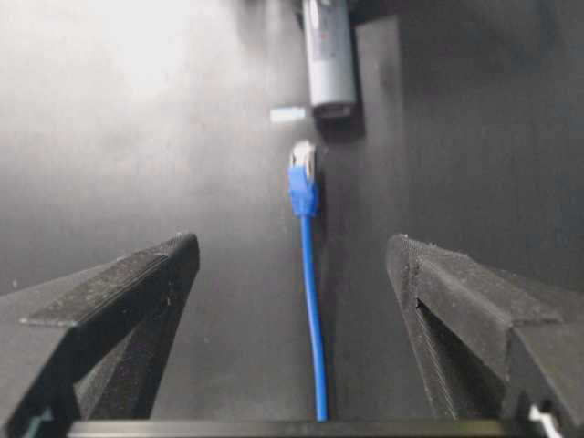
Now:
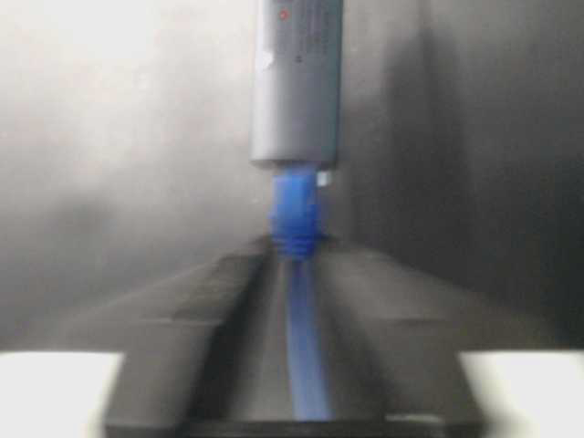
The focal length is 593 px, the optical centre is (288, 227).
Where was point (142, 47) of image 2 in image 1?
[173, 16]
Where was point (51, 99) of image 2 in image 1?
[103, 50]
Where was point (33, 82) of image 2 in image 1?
[90, 38]
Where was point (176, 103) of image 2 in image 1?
[197, 56]
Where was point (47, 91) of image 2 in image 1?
[101, 44]
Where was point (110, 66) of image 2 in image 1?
[149, 28]
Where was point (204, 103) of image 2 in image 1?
[218, 56]
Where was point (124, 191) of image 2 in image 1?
[156, 116]
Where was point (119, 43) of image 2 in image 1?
[156, 12]
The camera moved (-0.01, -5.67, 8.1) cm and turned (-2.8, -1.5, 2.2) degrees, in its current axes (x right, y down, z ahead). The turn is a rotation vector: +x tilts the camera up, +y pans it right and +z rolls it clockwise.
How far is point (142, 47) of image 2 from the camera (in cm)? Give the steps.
Same point in image 1: (173, 16)
Lens distortion: small
Corrected for the turn = (173, 16) rotated by (2.8, 1.5, -2.2) degrees = (178, -12)
Parallax in y = -12 − 47 = -59 px
Pixels from centre = -12 − 227 = -239 px
Depth = (focal length × move down − pixels from centre × move ahead) / parallax = (593 × (-5.67) − (-239) × 8.1) / (-59) = (-3362.31 − (-1935.9)) / (-59) = -1426.41 / (-59) = 24.2 cm
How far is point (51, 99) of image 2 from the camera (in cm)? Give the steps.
Same point in image 1: (103, 50)
Lens distortion: small
Corrected for the turn = (103, 50) rotated by (2.8, 1.5, -2.2) degrees = (110, 27)
Parallax in y = 27 − 99 = -72 px
Pixels from centre = 27 − 227 = -200 px
Depth = (focal length × move down − pixels from centre × move ahead) / parallax = (593 × (-5.67) − (-200) × 8.1) / (-72) = (-3362.31 − (-1620)) / (-72) = -1742.31 / (-72) = 24.2 cm
